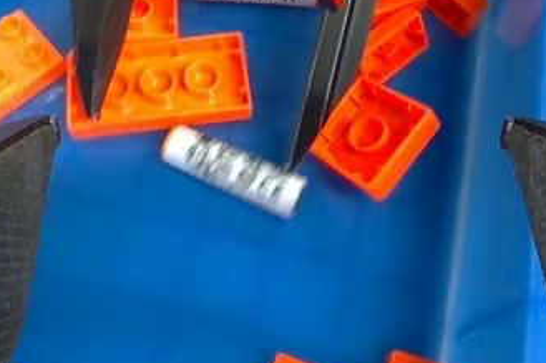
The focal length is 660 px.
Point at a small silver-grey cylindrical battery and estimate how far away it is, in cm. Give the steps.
Location: (206, 158)
Endpoints: (164, 140), (298, 199)
Apparent size = √((298 − 164)² + (199 − 140)²) = 146 px
True size ≈ 4.5 cm
Depth = focal length × true size / apparent size = 660 × 4.5 / 146 = 20.3 cm
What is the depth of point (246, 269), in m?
0.20
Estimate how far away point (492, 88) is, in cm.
20.1
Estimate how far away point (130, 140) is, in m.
0.22
